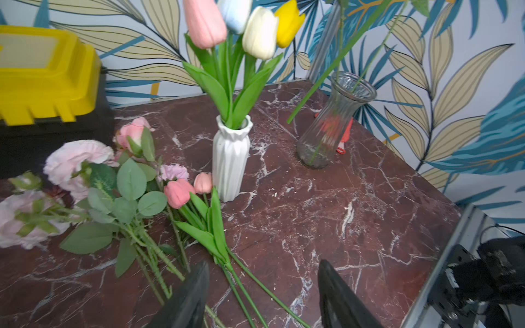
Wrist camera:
1. Cropping in from just one edge, from which edge, top or bottom, would the bloom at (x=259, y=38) survive longer than the white vase?
bottom
2. If the camera's view of one object were obstructed by the other after lining them up, which would be getting obstructed, the white vase or the bloom?
the white vase
3. If this photo were flipped upside down, would the bloom appear below the white vase?
yes
